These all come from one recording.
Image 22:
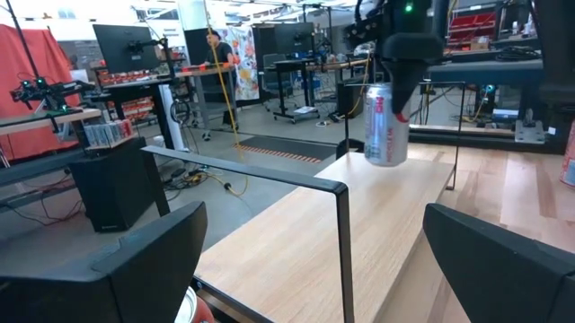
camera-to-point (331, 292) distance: 0.254 metres
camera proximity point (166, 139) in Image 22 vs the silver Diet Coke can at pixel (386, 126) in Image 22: The silver Diet Coke can at pixel (386, 126) in Image 22
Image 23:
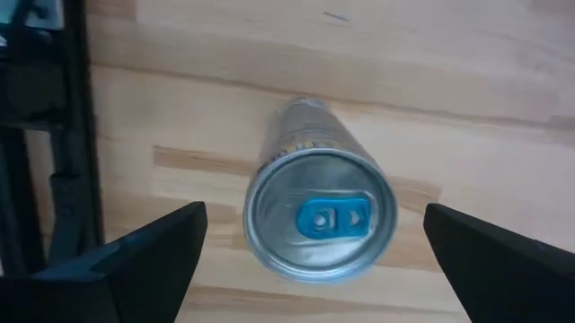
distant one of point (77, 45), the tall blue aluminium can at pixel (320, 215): Point (77, 45)
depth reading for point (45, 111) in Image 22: 2.446 metres
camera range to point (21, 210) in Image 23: 0.224 metres
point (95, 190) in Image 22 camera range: 2.086 metres
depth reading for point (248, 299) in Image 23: 0.289 metres
